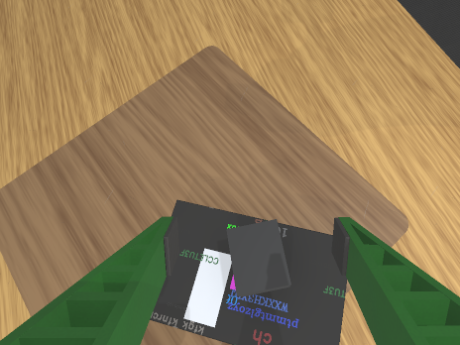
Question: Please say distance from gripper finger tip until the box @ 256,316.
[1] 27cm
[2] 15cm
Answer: 2

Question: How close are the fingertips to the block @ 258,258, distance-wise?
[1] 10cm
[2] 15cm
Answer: 1

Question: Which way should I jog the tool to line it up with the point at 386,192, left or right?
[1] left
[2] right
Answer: 2

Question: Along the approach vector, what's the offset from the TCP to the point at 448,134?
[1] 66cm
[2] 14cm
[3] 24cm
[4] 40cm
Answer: 3

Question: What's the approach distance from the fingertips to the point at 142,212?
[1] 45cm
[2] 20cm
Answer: 2

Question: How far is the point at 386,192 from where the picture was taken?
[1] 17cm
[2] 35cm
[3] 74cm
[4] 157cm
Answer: 2

